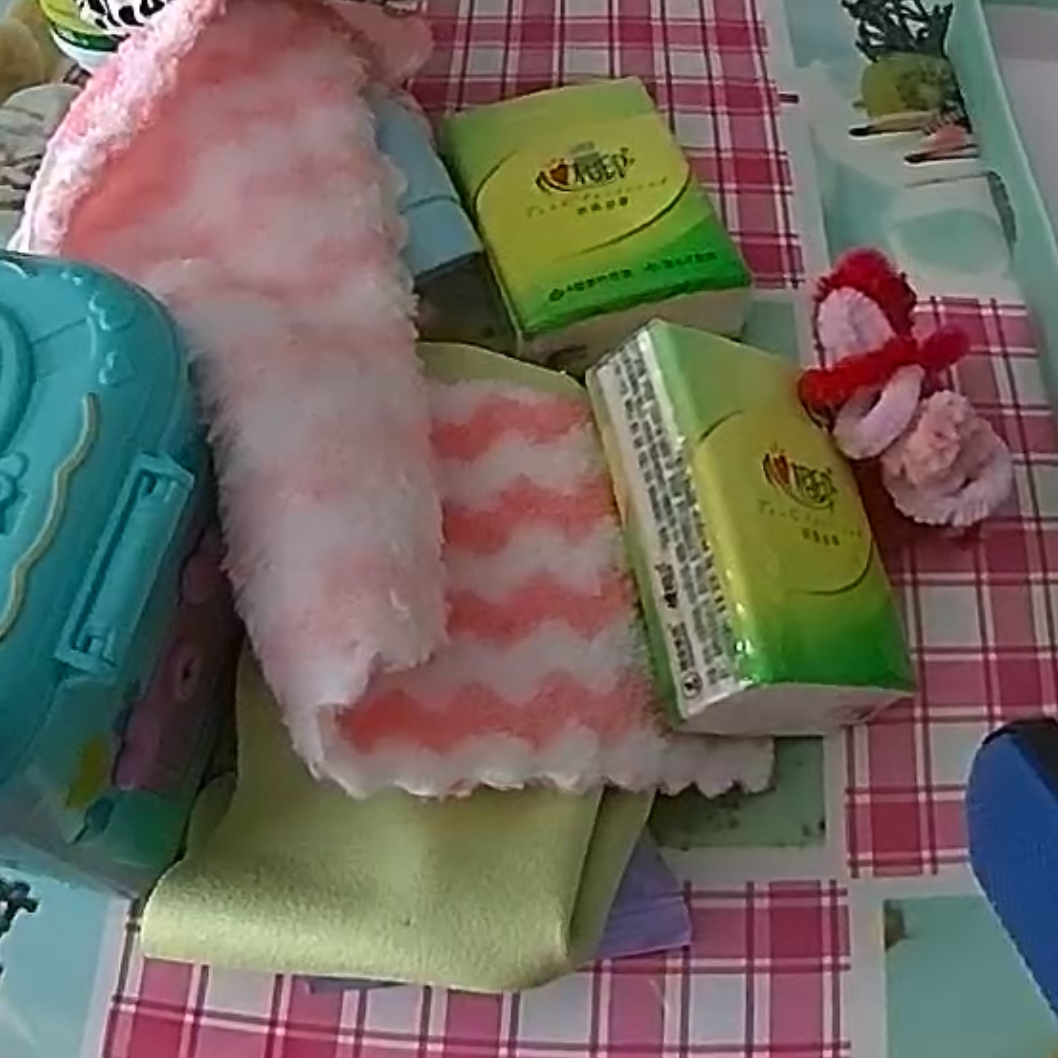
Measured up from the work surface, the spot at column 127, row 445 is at 7.9 cm.
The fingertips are 6.7 cm off the work surface.
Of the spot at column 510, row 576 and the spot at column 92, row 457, the spot at column 510, row 576 is lower.
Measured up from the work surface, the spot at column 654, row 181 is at 2.3 cm.
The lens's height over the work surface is 19.5 cm.
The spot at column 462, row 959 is 3.1 cm above the work surface.
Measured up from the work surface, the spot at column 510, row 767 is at 4.0 cm.
